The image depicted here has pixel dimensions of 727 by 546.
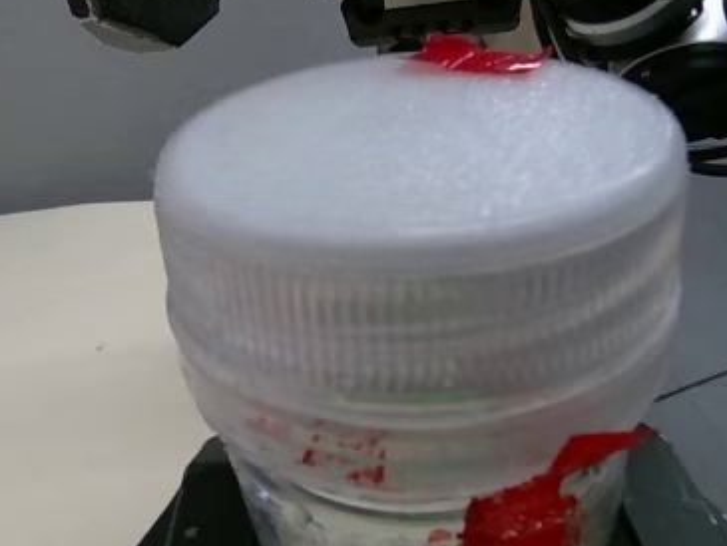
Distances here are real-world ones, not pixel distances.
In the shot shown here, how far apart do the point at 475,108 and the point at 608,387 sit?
0.91 inches

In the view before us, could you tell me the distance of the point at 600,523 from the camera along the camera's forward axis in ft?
0.20

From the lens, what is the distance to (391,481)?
0.172 feet

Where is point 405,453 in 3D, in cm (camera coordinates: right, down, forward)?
(0.3, 1.2, 5.1)

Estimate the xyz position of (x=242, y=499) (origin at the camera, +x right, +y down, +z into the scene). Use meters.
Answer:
(-0.010, 0.019, 0.066)

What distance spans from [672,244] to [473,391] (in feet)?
0.06

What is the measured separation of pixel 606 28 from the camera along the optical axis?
31.9 cm

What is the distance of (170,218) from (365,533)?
26 millimetres

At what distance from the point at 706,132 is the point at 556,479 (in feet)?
1.07

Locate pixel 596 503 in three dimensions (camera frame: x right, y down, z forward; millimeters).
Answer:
(17, 17, 58)

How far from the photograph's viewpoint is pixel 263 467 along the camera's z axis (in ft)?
0.18

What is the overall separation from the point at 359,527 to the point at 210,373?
0.60 inches

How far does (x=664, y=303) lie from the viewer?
5.6cm

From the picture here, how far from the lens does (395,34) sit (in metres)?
0.16

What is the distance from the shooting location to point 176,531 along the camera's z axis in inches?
2.51

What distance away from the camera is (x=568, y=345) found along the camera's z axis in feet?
0.17

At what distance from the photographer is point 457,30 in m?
0.16
